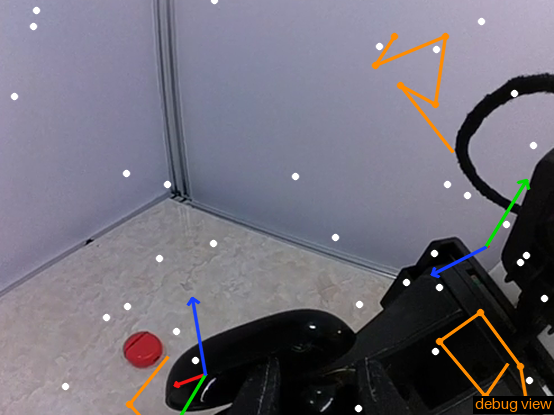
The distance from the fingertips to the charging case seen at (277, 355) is 1.3 centimeters.
